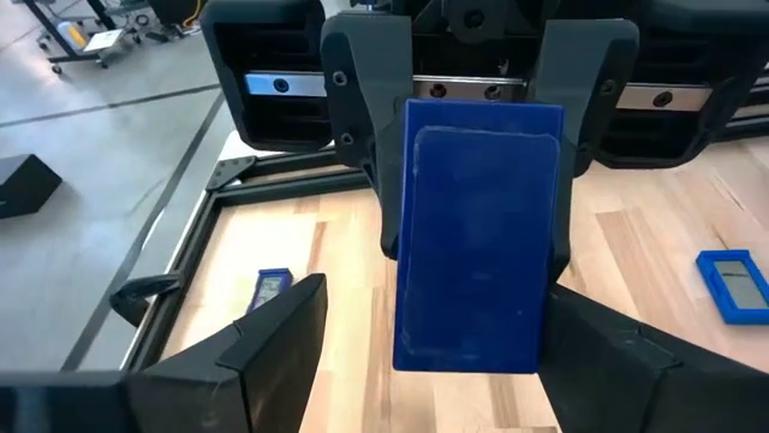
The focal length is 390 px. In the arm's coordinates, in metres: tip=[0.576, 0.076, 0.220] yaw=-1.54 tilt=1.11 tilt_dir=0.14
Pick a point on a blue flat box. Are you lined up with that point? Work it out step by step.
Blue flat box: at (478, 235)
Spot straight below the gripper: (423, 287)
Error right in the picture ≈ 0.016 m
Error up in the picture ≈ -0.007 m, after correcting for the viewing angle (in raw pixels, the point is above the landing spot)
Picture right, in the arm's axes = (cos(yaw), sin(yaw)) = (cos(-1.54), sin(-1.54)) = (0.031, -1.000)
Picture up, in the arm's axes = (-sin(yaw), cos(yaw)) = (1.000, 0.031)
Move = error right * picture right + error up * picture up = 0.016 * (0.031, -1.000) + (-0.007) * (1.000, 0.031) = (-0.007, -0.016) m
Goal = tip + move = (0.576, 0.076) + (-0.007, -0.016) = (0.569, 0.060) m
Distance to move = sqrt((-0.007)^2 + (-0.016)^2) = 0.017 m
Lined up (within 0.02 m)? 0.017 < 0.02, so yes
